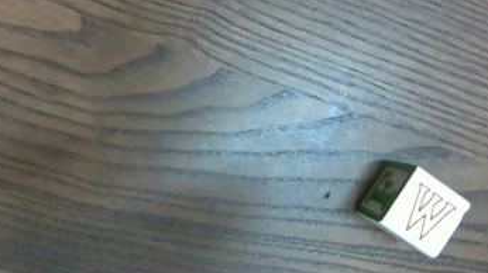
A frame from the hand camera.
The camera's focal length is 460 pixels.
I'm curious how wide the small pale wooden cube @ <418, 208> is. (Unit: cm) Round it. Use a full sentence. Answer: A gripper closing on the small pale wooden cube @ <418, 208> needs an opening of about 4 cm.
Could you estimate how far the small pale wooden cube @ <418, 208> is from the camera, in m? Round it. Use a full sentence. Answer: In camera coordinates, the small pale wooden cube @ <418, 208> has a depth of 0.20 m.
